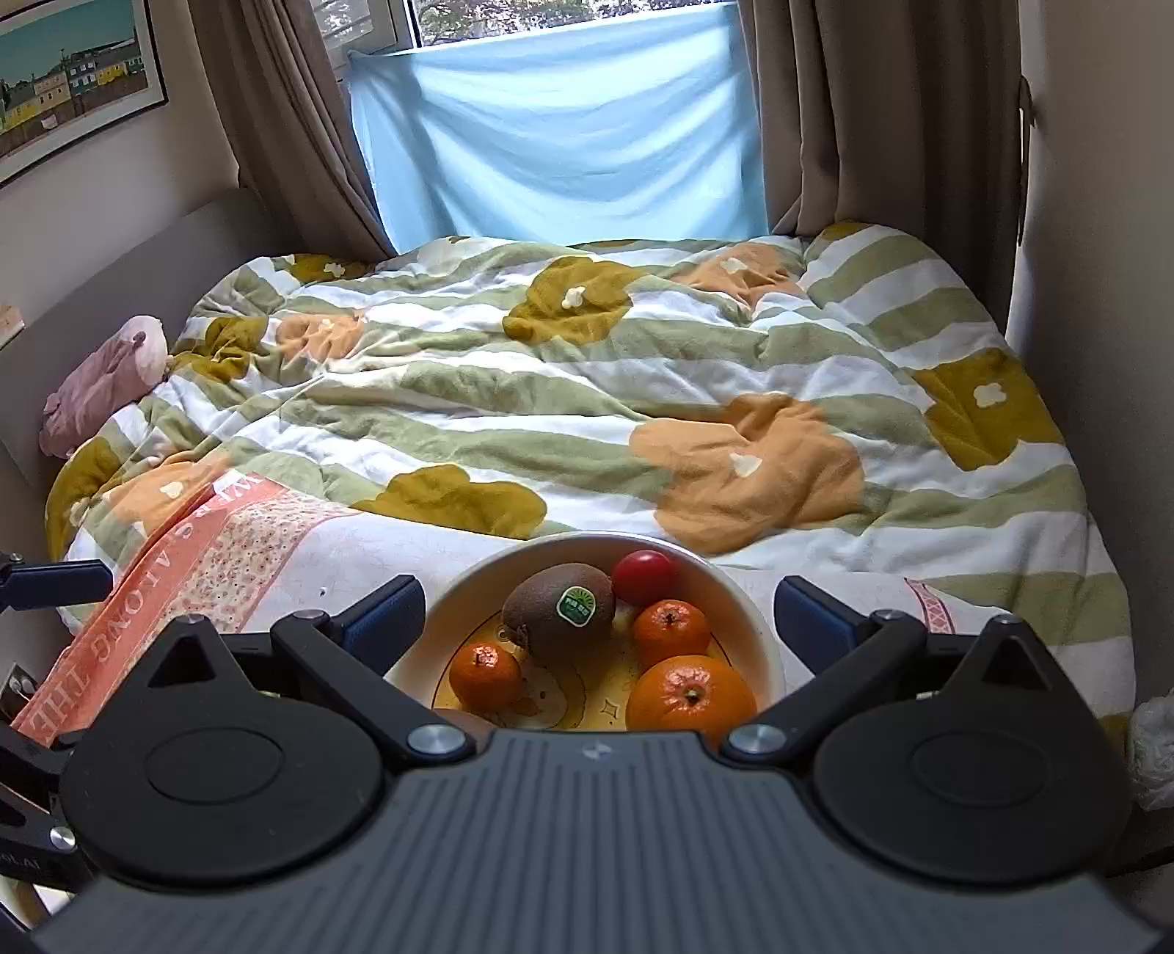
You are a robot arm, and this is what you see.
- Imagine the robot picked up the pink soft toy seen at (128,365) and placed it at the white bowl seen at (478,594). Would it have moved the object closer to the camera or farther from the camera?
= closer
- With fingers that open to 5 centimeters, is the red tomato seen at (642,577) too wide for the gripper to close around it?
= No
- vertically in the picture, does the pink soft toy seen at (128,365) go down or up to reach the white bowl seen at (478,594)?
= down
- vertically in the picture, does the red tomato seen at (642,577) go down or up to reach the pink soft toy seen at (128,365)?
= up
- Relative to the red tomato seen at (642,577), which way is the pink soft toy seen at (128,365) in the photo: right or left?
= left
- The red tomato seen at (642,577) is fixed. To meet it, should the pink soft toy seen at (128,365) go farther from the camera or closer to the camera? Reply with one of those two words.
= closer
